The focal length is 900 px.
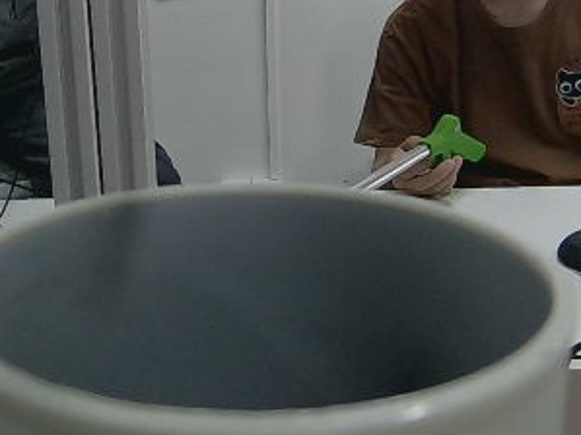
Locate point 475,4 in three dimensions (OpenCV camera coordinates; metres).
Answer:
(0.307, -0.358, 1.539)

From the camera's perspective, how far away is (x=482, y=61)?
5.045ft

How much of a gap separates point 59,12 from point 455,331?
410 millimetres

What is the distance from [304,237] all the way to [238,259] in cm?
1.2

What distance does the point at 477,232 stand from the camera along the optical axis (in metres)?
0.165

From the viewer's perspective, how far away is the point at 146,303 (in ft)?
0.502

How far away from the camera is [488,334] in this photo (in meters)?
0.155

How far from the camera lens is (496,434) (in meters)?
0.114

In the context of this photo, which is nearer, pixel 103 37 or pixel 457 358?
pixel 457 358

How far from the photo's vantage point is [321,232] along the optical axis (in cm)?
15.5

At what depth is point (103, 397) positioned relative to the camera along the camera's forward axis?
149 millimetres

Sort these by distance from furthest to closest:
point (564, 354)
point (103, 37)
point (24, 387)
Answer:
point (103, 37) > point (564, 354) > point (24, 387)

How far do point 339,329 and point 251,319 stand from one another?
0.050 feet

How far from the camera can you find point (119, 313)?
0.151 meters

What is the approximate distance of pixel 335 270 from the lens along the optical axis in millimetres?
157

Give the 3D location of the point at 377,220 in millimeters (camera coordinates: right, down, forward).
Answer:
(14, 0, 155)

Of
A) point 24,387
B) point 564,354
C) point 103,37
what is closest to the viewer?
point 24,387

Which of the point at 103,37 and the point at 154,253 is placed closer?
the point at 154,253

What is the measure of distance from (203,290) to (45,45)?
395 mm

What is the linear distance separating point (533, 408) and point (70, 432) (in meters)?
0.064

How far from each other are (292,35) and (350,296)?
7.726 feet

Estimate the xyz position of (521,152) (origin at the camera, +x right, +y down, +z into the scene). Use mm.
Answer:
(379, -110, 1549)
